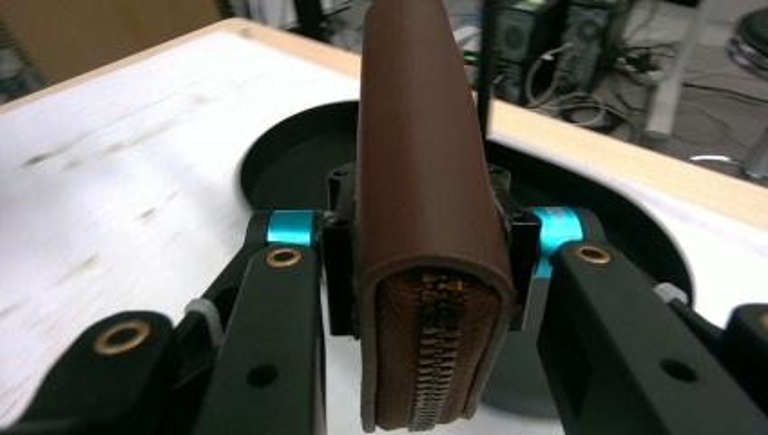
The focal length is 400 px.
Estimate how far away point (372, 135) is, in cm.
10.0
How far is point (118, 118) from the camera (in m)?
0.414
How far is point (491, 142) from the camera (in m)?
0.275
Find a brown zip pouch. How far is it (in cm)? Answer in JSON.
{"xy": [435, 292], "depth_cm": 7.4}
